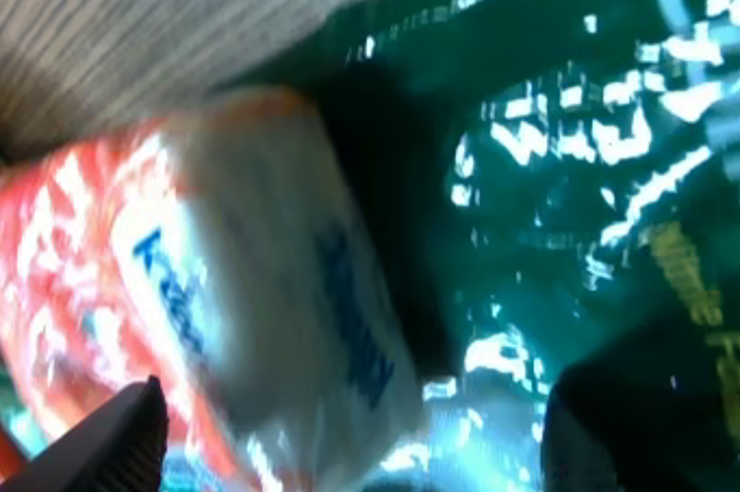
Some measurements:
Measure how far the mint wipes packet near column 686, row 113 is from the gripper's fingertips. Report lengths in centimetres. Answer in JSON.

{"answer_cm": 5.7}

